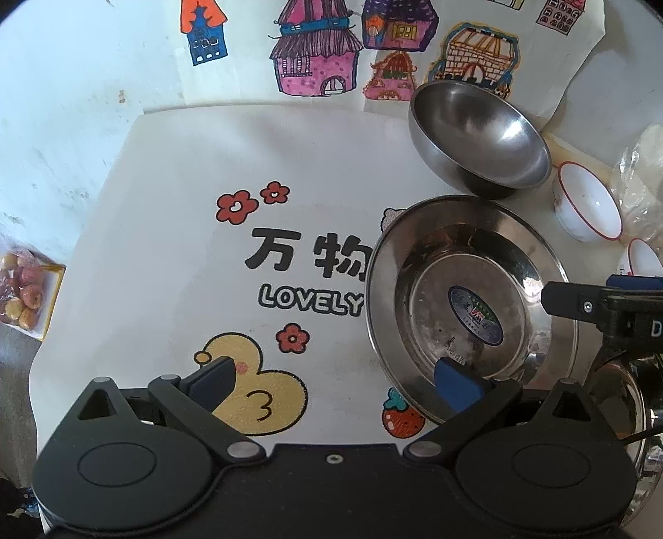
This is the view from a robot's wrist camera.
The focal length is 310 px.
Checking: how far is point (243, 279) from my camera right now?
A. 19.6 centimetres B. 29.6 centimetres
A.
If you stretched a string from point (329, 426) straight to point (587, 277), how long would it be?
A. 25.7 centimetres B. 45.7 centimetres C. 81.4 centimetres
A.
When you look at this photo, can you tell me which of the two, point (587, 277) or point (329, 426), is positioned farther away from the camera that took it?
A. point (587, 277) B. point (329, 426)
A.
